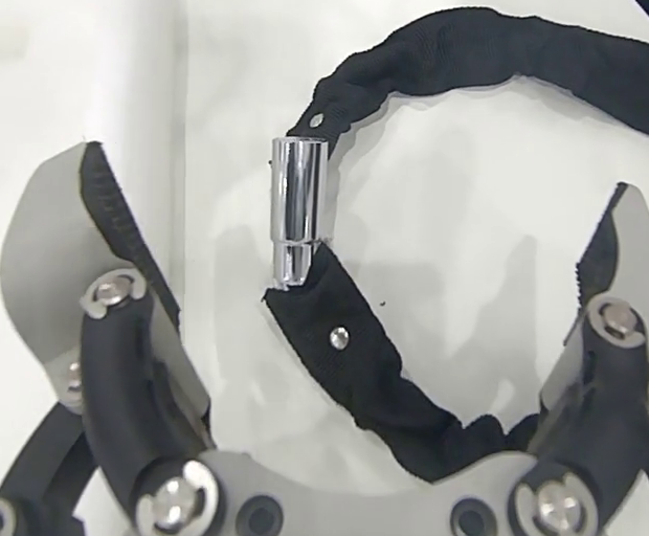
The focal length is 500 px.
Input: What distance separates pixel [91, 43] from the camera?
Output: 18.5 cm.
Input: Depth reading at pixel [517, 377]?
Output: 18.0 cm.
Input: How much farther off is pixel [189, 150] than pixel [326, 316]?
Output: 3.4 cm.
Input: Let me know the depth of pixel [299, 307].
Output: 17.7 cm.
Input: Pixel [299, 307] is how far from pixel [91, 43]?
Output: 12.7 cm.
Input: Based on this photo, what's the distance between pixel [1, 331] and pixel [326, 316]?
Output: 10.0 cm.
Input: is pixel [1, 331] behind pixel [204, 202] depth-wise
Return a boolean.
Output: False
Input: How distant is pixel [204, 202] from pixel [189, 150]?
Output: 2.6 cm.
